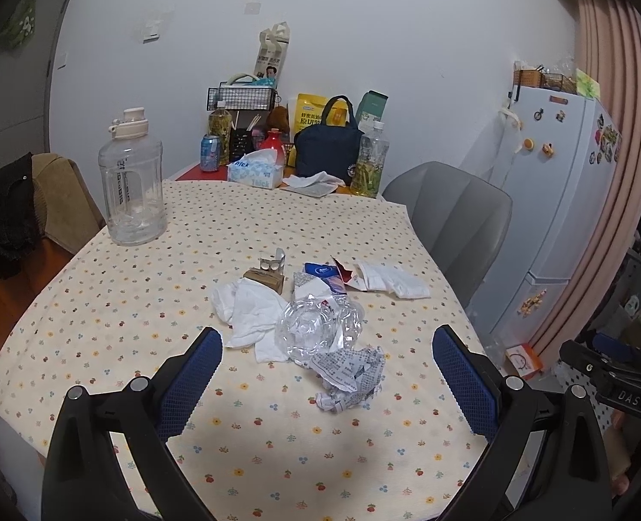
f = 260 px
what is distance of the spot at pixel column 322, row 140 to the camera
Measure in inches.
29.4 inches
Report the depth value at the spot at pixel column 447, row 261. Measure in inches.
30.3 inches
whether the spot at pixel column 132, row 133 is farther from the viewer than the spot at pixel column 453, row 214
no
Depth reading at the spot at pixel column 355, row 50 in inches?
33.0 inches
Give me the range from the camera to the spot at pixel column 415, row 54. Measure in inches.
33.2 inches
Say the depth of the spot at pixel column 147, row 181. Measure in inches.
13.7 inches
